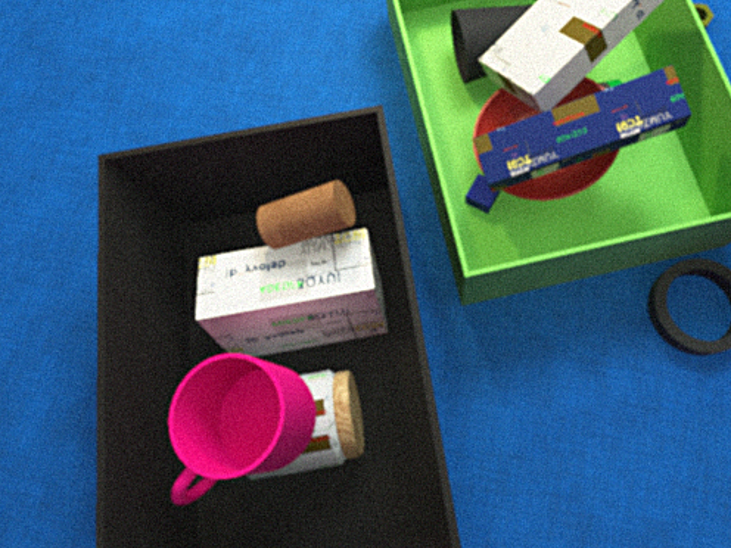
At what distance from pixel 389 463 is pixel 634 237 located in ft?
1.063

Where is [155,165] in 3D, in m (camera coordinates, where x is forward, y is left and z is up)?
(0.558, 0.196, 0.102)

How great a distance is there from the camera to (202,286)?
55.8cm

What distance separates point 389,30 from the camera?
0.740 meters

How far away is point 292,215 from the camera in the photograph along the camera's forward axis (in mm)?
522

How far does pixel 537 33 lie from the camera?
57.5 cm

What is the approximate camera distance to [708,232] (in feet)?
1.750

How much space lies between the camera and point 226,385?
1.738ft

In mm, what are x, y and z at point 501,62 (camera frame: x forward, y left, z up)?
(586, -143, 221)

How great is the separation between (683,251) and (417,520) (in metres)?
0.390

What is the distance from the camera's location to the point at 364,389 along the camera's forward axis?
0.616m

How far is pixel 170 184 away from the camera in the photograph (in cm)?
59.7

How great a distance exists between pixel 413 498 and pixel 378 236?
0.279 metres

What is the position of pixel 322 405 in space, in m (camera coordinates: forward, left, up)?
(0.531, 0.038, -0.118)

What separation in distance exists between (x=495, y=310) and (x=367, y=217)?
0.180 m

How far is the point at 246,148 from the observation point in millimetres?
548
